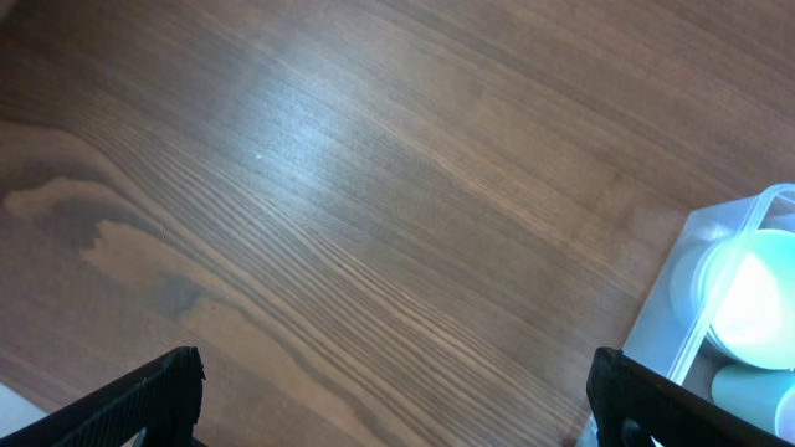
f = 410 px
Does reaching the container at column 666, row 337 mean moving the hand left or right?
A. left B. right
B.
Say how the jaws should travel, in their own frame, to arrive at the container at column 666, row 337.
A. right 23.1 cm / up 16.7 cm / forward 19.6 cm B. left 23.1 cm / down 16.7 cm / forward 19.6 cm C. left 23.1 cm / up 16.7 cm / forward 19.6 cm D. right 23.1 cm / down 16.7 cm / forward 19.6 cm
D.
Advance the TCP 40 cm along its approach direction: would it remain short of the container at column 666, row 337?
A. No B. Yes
A.
